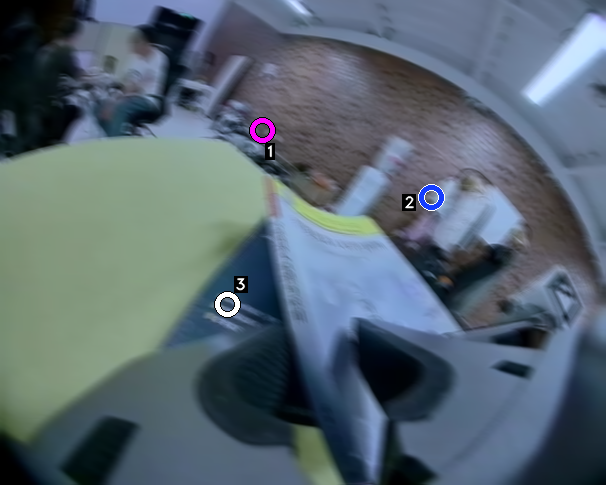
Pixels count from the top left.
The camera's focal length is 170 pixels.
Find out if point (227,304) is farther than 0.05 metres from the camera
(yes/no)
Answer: Yes.
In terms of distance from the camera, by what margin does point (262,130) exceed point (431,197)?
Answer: About 1.48 metres.
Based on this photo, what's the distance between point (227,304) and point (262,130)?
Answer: About 3.64 metres.
